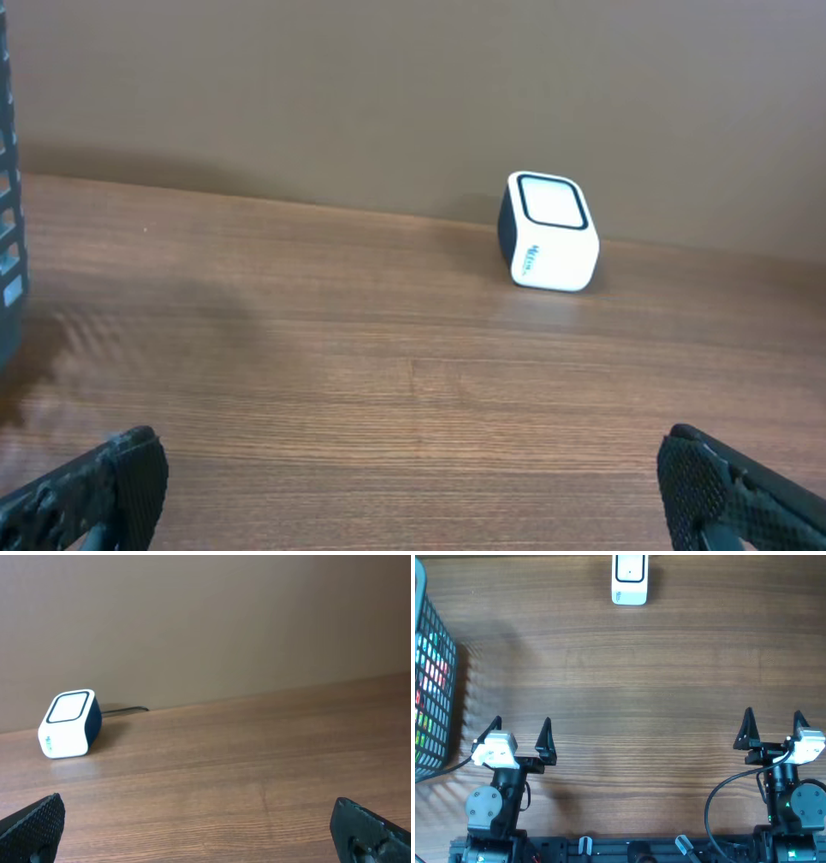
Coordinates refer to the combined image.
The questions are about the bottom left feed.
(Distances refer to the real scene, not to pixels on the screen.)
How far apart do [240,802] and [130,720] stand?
1.127ft

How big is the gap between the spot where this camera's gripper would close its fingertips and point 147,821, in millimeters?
274

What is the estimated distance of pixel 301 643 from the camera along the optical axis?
0.59m

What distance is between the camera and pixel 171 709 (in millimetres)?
625

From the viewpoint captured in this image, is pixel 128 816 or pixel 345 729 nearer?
pixel 128 816

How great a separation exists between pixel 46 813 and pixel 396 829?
0.320ft

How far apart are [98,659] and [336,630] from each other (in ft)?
1.66

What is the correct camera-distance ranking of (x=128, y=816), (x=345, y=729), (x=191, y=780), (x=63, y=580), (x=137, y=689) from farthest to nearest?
(x=137, y=689) > (x=63, y=580) > (x=345, y=729) > (x=191, y=780) > (x=128, y=816)

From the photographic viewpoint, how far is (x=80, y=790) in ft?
1.35

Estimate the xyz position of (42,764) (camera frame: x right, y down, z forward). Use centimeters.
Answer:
(-29.6, 10.2, 49.4)

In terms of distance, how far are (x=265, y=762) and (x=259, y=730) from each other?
0.09m

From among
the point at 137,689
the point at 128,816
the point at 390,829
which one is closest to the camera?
the point at 390,829

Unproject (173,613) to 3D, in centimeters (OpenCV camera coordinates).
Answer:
(-6.4, -19.3, 55.3)

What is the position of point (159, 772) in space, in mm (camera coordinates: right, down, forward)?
(-70, 97, 425)

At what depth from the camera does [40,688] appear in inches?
23.99

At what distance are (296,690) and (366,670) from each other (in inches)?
6.43

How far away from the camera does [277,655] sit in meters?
0.60

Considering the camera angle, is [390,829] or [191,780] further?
[191,780]

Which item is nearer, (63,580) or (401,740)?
(401,740)

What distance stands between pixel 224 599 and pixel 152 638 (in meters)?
0.17

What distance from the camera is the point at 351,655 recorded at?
1.988 feet

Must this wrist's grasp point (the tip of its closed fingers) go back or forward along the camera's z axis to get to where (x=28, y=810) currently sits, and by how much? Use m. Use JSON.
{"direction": "back", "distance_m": 0.018}

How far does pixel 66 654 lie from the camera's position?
1.905 ft

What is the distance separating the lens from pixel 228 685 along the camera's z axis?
0.62m

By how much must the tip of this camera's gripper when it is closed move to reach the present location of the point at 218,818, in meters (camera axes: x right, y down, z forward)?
(0.018, 0.095, 0.233)

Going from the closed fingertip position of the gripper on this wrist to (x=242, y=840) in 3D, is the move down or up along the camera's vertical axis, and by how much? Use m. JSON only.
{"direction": "down", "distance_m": 0.106}

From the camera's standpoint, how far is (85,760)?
0.48 metres
